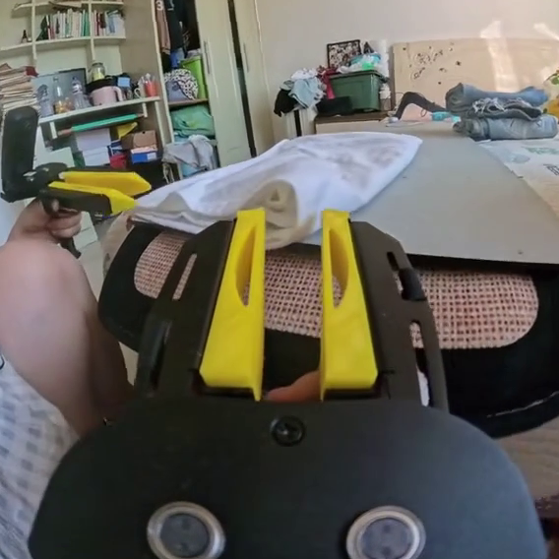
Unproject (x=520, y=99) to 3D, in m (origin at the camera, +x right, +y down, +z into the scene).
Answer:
(0.681, -0.457, 0.477)

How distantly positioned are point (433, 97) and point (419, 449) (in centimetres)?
262.1

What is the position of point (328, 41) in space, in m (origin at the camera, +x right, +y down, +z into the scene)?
(0.473, -2.286, 2.013)

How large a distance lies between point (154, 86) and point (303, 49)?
157.2 centimetres

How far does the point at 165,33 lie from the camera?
5.299 feet

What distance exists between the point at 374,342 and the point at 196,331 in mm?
47

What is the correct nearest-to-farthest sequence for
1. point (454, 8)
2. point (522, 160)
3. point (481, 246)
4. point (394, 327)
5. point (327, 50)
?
point (394, 327), point (481, 246), point (522, 160), point (454, 8), point (327, 50)

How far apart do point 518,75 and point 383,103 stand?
125.7cm

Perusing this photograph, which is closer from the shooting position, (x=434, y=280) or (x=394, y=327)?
(x=394, y=327)

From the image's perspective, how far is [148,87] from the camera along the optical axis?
5.818ft

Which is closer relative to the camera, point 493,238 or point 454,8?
point 493,238

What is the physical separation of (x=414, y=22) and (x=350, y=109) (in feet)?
3.556

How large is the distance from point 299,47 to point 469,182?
9.602ft

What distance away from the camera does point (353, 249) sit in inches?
3.75

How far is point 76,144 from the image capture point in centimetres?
164.6

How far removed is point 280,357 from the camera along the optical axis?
18.0 cm

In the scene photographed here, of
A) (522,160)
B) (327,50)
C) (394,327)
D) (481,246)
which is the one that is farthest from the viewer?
(327,50)

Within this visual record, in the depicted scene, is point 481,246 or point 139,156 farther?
point 139,156

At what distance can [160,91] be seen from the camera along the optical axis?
181.5cm

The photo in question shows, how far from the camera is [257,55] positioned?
7.667ft

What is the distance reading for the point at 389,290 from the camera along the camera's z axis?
8.2cm

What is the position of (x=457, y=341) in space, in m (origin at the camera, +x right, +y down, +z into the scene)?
(0.102, 0.041, 0.143)

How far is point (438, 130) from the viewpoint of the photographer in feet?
2.699
